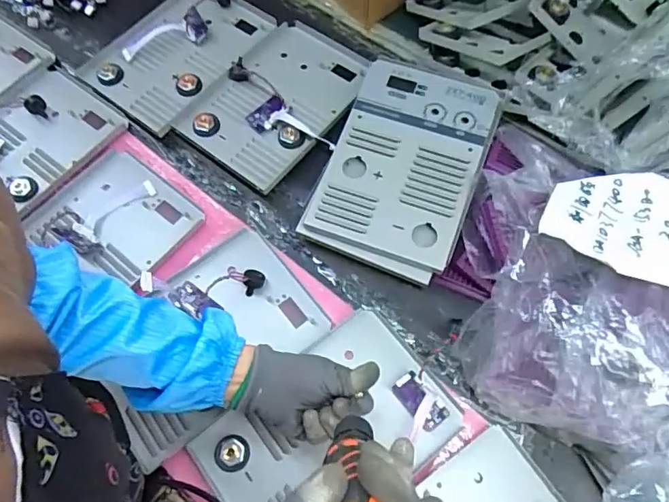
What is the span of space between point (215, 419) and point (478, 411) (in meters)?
0.307

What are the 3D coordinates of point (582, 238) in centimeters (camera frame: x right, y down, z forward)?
(26.2, -1.3, 53.0)

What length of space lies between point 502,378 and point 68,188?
0.610 meters

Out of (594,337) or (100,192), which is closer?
(594,337)

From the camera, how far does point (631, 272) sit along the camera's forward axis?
0.498 metres

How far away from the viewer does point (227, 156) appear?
69.3 cm

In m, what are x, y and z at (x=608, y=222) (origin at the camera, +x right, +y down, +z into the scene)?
(0.296, -0.031, 0.542)

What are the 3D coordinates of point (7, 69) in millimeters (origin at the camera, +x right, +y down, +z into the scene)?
(-509, -283, 780)

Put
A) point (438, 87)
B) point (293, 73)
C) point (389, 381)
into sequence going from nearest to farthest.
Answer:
point (389, 381) → point (438, 87) → point (293, 73)

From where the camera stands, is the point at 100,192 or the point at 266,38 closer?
the point at 100,192

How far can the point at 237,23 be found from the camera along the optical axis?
782 mm

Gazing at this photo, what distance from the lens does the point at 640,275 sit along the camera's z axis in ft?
1.622

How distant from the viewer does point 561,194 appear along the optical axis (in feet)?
1.848

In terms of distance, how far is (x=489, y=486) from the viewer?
21.81 inches

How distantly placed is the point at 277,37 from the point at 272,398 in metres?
0.560

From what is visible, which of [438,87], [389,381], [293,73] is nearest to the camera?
[389,381]

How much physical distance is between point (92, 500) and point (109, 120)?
0.569m

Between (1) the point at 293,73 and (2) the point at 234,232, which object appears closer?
(2) the point at 234,232

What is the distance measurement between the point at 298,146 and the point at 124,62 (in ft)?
0.996

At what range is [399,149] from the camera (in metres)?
0.651

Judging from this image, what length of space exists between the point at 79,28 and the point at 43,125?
18.6 cm

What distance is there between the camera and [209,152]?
697mm

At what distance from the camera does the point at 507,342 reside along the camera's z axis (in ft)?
1.805
